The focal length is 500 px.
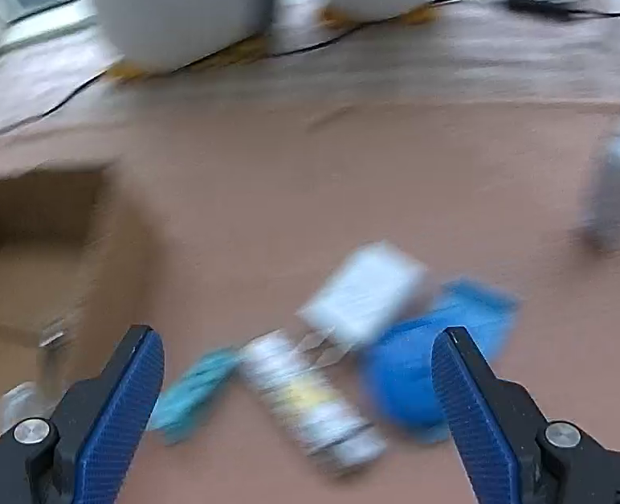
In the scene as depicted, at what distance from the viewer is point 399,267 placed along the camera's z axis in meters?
0.24

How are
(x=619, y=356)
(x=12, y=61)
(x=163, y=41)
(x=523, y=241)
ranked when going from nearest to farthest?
(x=619, y=356), (x=523, y=241), (x=163, y=41), (x=12, y=61)

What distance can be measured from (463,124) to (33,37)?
0.54m

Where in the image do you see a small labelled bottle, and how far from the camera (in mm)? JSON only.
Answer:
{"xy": [312, 409], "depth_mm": 226}

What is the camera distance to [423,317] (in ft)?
0.81

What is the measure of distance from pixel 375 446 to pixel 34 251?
10.63 inches

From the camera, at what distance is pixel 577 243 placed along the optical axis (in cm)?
24.4

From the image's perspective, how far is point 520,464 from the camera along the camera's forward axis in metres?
0.07

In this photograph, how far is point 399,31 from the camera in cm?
36.8

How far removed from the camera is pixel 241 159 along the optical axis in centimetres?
33.1

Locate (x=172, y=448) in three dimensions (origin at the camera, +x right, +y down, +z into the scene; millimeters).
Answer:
(-71, 104, 239)

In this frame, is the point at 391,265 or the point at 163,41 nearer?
the point at 391,265

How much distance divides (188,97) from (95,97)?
111 mm

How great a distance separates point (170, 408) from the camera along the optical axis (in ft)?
0.74

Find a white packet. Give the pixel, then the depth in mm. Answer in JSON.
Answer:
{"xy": [362, 289], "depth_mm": 238}

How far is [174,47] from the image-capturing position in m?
0.37

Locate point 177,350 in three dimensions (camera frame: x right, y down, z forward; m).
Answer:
(-0.074, 0.056, 0.267)

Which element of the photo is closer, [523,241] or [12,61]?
[523,241]

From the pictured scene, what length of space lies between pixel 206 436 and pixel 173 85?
292 millimetres
